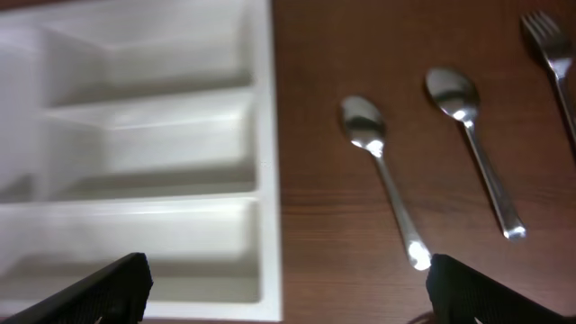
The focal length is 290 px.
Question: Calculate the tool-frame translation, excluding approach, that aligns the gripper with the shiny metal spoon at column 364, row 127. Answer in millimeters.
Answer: You'd move 83 mm right and 25 mm down.

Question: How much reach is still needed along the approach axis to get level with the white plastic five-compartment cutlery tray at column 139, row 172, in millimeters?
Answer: Estimated 236 mm.

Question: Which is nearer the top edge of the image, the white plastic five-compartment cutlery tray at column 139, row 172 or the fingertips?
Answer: The white plastic five-compartment cutlery tray at column 139, row 172 is closer to the top edge than the fingertips.

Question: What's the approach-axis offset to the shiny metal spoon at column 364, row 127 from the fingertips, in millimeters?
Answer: Close to 227 mm.

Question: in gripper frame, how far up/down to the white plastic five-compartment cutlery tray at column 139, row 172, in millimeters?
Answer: It's 85 mm down in the gripper's frame.

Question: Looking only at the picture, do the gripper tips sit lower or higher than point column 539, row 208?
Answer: In the picture, the gripper tips appear lower than point column 539, row 208.

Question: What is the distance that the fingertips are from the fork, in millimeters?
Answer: 363 mm.

